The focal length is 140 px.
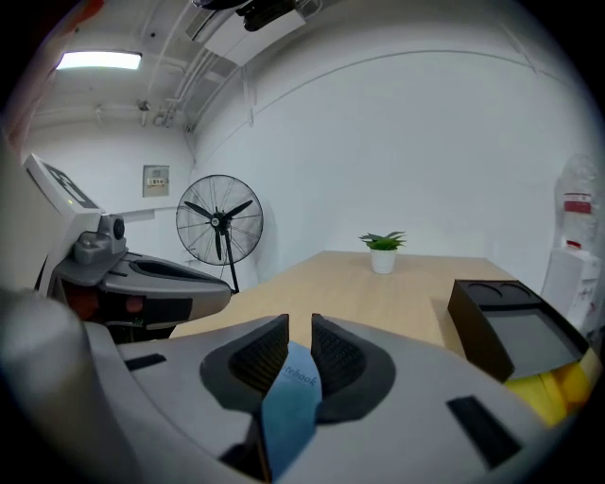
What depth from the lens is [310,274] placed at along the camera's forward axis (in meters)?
0.58

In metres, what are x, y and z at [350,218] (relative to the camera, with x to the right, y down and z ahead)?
(0.320, -0.155, 0.853)

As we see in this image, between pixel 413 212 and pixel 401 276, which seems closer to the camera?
pixel 401 276

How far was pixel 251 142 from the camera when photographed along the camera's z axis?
1.20m

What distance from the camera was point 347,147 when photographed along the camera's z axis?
2.514 ft

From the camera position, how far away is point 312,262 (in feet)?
2.44

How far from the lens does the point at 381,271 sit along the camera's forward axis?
0.50 metres

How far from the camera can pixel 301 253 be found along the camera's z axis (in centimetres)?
111.2

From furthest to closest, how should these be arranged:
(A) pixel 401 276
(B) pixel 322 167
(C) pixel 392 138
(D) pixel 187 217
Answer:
(D) pixel 187 217
(B) pixel 322 167
(C) pixel 392 138
(A) pixel 401 276

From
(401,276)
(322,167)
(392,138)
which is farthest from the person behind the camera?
(322,167)

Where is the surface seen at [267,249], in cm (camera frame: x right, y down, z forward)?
(-28.7, 5.0, 130.9)

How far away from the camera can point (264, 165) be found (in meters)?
1.16

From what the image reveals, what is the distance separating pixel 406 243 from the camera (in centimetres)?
68.9

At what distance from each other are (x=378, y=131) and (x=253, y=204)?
1.01m

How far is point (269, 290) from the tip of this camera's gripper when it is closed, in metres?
0.39

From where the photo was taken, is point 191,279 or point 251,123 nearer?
point 191,279

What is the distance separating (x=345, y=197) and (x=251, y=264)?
115.2 centimetres

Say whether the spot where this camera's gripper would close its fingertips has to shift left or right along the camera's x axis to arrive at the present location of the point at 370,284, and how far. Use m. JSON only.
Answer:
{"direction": "right", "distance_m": 0.246}

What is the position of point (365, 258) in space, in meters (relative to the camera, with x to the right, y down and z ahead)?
(0.356, 0.079, 0.721)

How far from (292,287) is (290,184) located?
83.2 centimetres

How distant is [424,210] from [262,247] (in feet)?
4.21

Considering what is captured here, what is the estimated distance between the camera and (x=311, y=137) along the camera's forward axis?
877 millimetres

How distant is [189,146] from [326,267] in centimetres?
322.6

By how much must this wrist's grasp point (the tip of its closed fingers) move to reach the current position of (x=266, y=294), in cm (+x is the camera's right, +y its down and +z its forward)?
(-9.9, 11.2, 33.6)

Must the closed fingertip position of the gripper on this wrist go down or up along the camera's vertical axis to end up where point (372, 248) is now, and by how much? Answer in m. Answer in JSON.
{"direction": "up", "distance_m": 0.036}

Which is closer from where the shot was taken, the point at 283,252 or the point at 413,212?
the point at 413,212

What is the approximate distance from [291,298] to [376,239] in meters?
0.38
